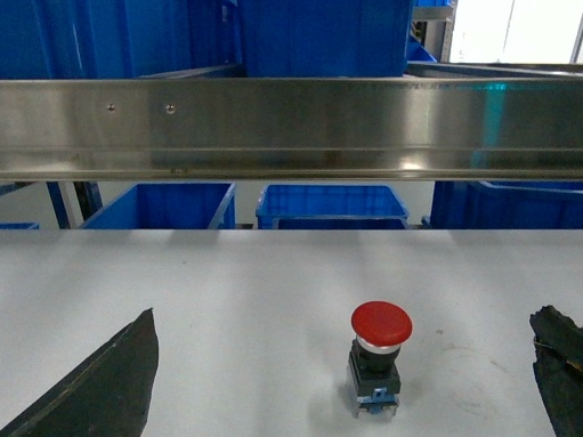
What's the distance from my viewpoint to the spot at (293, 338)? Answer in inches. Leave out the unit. 15.0
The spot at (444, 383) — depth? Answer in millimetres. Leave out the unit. 335
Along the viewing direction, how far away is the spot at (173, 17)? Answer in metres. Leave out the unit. 0.741
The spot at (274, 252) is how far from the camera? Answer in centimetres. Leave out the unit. 49.7
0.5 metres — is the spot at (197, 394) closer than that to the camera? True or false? True.
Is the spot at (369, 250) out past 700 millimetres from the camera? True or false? False.
